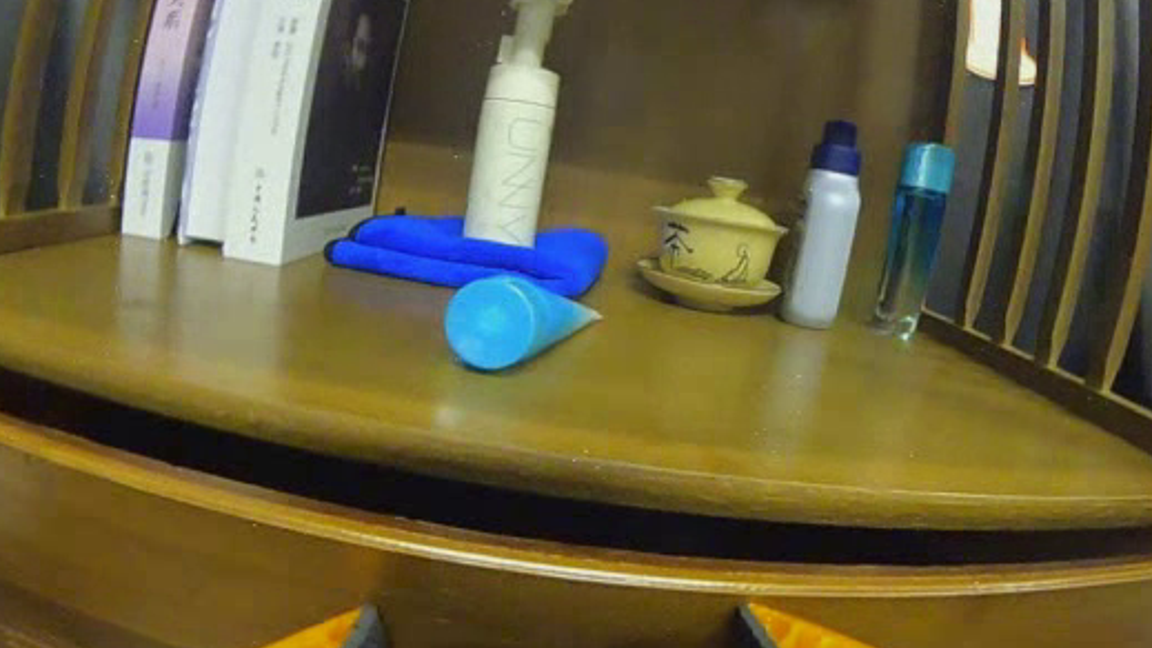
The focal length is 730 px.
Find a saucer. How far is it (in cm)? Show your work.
Position in the image: (700, 294)
Opposite edges: (639, 276), (767, 302)
Span in pixels = √((767 - 639)² + (302 - 276)²) = 131 px
Real span ≈ 7.7 cm
Distance from the camera = focal length · real span / span in pixels = 730 · 7.7 / 131 = 42.9 cm
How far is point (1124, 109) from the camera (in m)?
0.285
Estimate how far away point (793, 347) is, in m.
0.354
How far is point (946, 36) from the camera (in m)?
0.472
